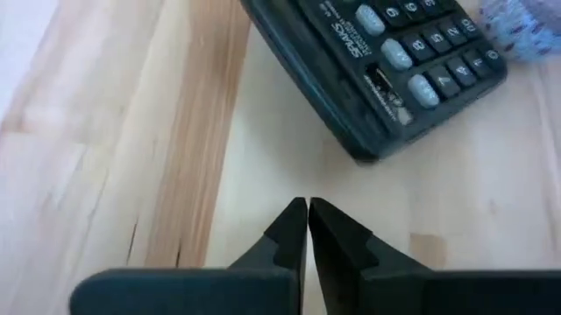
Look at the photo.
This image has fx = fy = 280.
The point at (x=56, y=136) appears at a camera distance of 0.123 m.
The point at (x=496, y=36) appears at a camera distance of 0.173 m.
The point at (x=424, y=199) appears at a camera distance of 0.148 m.
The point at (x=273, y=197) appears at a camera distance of 0.133 m.
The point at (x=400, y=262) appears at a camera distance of 0.060 m.
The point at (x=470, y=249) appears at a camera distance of 0.144 m.
